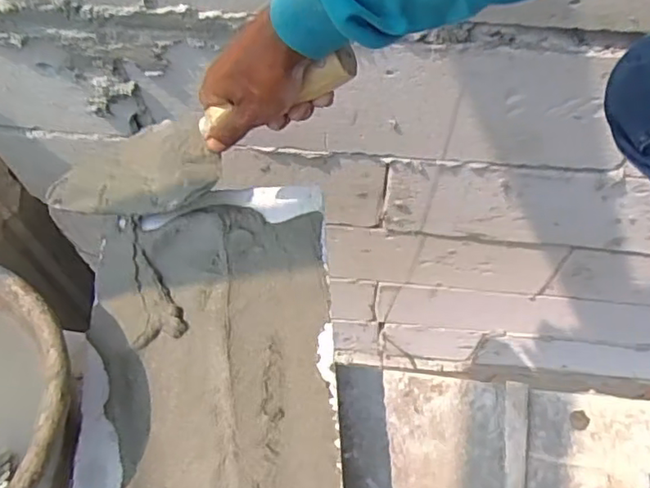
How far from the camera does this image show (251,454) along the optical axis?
0.451 metres

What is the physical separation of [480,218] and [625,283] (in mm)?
328

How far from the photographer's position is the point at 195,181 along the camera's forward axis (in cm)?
52.5

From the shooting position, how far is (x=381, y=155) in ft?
2.611

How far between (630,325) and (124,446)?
3.460 feet

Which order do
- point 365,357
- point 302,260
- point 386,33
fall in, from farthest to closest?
point 365,357
point 302,260
point 386,33

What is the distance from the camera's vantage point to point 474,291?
1131 mm

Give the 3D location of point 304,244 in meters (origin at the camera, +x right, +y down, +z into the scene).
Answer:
(-0.018, 0.000, 0.529)

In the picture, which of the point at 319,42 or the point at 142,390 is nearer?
the point at 319,42

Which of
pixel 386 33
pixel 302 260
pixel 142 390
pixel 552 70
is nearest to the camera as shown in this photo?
pixel 386 33

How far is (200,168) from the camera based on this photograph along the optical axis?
20.69 inches

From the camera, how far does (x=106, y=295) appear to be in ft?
1.679

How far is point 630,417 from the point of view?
1.784 ft

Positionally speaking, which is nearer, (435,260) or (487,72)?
(487,72)

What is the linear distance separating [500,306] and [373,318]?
26.2 cm

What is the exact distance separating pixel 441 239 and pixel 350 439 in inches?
19.73

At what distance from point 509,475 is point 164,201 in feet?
1.225

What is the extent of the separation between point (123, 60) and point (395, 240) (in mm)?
501

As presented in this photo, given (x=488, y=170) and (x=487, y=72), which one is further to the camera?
(x=488, y=170)

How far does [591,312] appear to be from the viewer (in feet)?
3.826

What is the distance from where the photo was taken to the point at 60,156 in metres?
0.852

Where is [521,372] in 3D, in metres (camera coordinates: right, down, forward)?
(0.467, 0.307, 1.470)

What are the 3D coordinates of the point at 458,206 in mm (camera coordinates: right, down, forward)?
(190, -53, 883)
